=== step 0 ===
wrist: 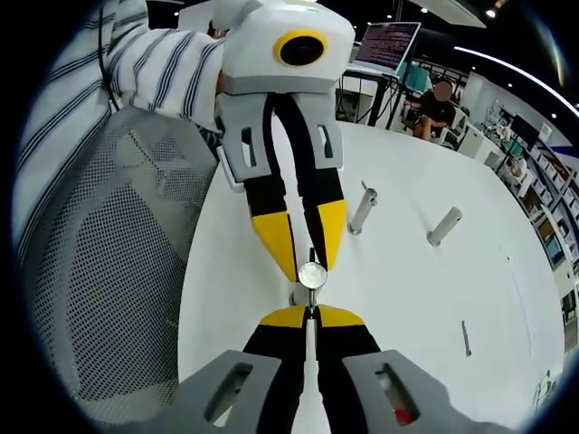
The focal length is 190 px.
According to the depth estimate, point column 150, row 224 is 6.7 inches from the camera.
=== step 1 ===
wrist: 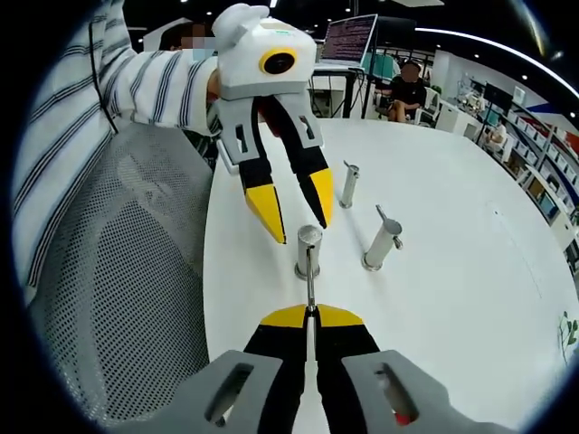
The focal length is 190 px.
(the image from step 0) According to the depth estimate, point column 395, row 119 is 70.3 inches from the camera.
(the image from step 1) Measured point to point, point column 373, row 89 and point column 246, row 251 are 88.0 inches apart.
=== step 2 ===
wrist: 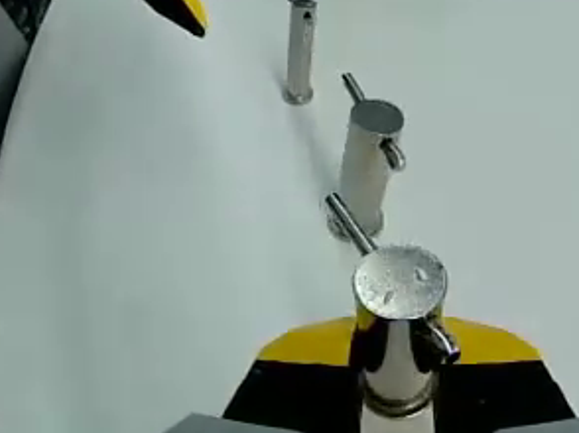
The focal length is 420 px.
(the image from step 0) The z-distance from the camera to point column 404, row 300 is 6.9 inches.
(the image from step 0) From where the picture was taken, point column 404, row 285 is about 7.4 inches away.
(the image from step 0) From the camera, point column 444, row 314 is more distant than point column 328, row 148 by 1.6 inches.
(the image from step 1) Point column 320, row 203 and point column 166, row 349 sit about 8.2 inches from each other.
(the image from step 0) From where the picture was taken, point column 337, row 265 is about 7.8 inches away.
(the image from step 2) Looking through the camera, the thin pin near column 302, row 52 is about 8.5 inches away.
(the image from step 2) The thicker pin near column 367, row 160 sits 5.9 inches from the camera.
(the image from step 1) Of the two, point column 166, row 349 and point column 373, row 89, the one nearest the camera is point column 166, row 349.
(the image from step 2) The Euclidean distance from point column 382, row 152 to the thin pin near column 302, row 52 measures 4.2 inches.
